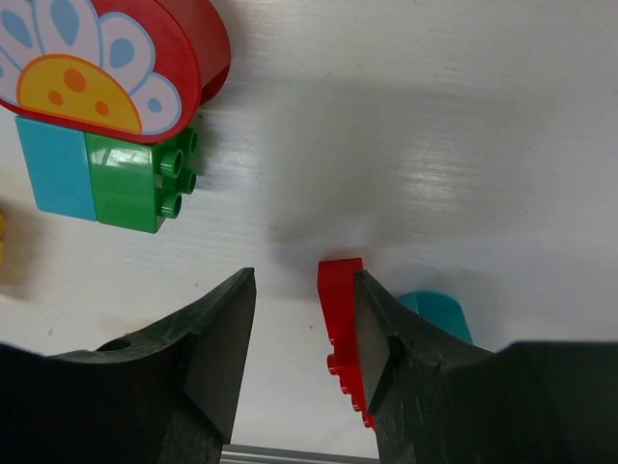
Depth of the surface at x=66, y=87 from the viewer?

Depth: 9.6 cm.

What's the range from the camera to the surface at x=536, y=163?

Approximately 13.4 cm.

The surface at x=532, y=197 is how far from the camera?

Depth: 14.2 cm.

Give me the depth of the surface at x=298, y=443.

The surface at x=298, y=443 sits about 26.6 cm away.

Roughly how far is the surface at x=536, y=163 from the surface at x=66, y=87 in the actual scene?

Roughly 14.8 cm.

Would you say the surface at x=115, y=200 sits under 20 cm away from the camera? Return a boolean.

true

